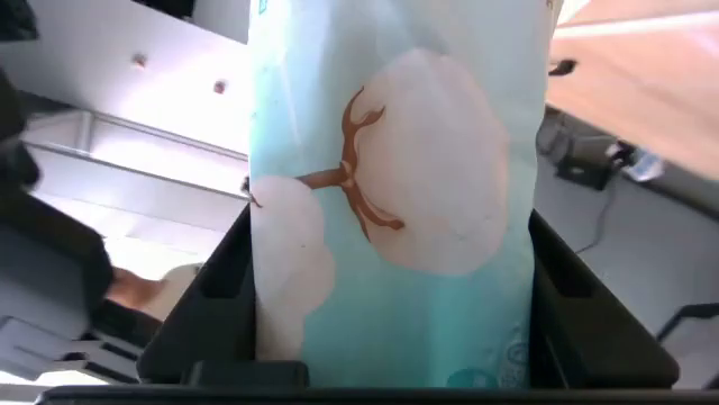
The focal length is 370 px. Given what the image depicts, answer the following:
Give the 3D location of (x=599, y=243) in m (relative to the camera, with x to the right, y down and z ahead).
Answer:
(0.799, 0.136, 1.219)

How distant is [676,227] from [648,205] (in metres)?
0.10

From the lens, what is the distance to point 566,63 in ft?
1.56

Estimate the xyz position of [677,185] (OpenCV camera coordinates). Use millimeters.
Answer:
(901, -50, 1032)

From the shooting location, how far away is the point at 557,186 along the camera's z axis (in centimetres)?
142.0

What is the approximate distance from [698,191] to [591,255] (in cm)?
35.2

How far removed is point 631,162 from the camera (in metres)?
1.17

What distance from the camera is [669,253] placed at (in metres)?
1.02

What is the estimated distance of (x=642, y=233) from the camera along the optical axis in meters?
1.10

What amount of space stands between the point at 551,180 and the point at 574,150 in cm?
14.6

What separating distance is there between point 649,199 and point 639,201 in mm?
29

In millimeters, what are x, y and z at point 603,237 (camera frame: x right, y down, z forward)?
(806, 116, 1206)

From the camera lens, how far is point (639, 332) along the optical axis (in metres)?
0.07

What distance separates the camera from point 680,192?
102.6 centimetres

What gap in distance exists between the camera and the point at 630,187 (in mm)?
1156

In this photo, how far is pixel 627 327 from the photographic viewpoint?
0.232ft
